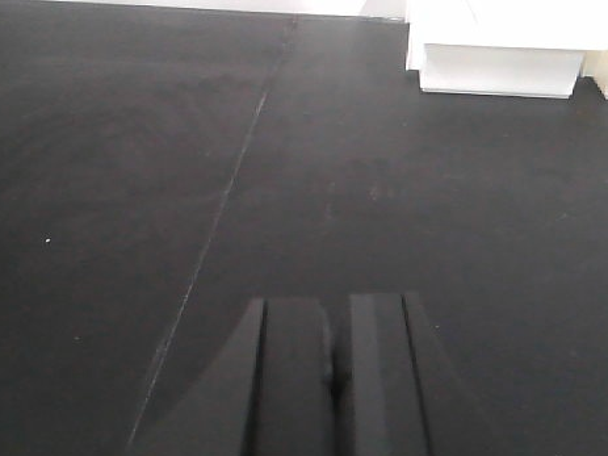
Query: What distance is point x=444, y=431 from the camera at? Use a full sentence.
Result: The scene depth at point x=444, y=431 is 7.8 cm.
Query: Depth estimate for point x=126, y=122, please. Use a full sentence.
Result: The distance from the camera to point x=126, y=122 is 51.6 cm.
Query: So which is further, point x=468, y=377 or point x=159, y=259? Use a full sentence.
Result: Measured from the camera, the farther of point x=468, y=377 and point x=159, y=259 is point x=159, y=259.
